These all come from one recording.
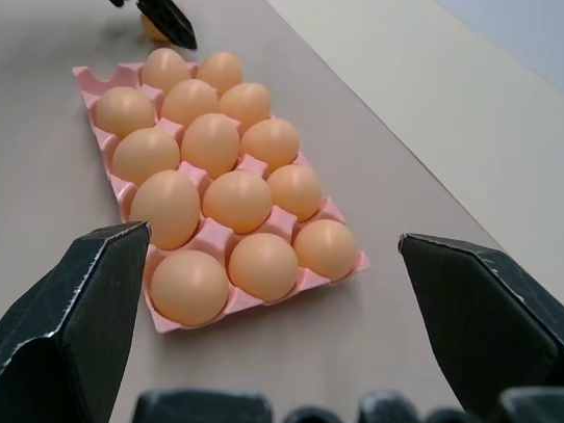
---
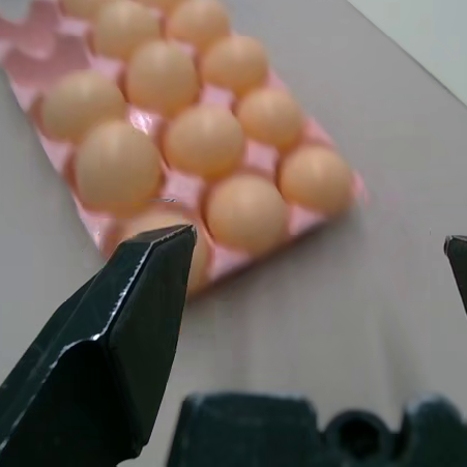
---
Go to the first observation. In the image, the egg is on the left.
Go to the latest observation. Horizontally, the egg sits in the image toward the left.
